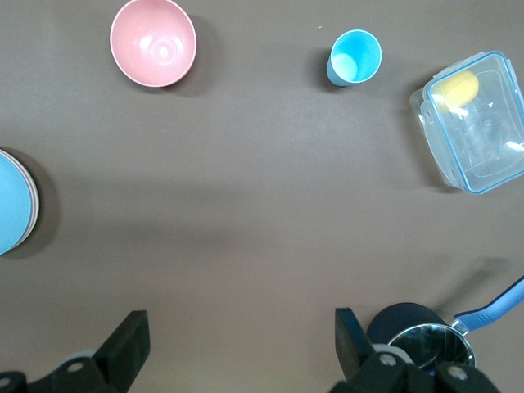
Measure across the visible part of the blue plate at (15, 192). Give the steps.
Actual size ≈ 13.8 cm
Edges: (16, 165), (16, 245)
Apparent size = 245 - 165 = 80 px
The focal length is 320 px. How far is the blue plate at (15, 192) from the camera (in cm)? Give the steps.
Depth = focal length * actual size / apparent size = 320 * 13.8 / 80 = 55.2 cm
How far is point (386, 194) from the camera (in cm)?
58.4
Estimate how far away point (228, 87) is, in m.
0.552
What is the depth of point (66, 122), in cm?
55.5
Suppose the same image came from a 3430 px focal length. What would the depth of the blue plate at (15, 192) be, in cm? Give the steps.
Depth = focal length * actual size / apparent size = 3430 * 13.8 / 80 = 591.7 cm
